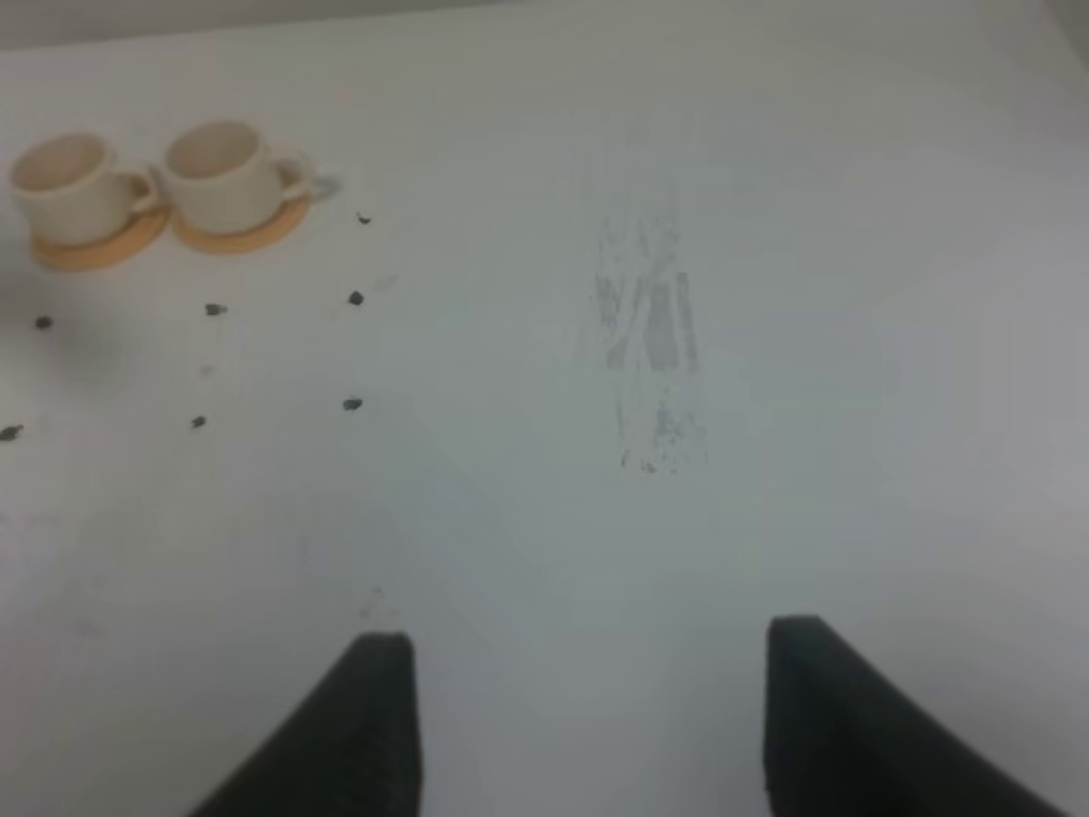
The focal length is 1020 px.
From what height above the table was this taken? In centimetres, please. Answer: 34.7cm
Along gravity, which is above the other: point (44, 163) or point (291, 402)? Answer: point (44, 163)
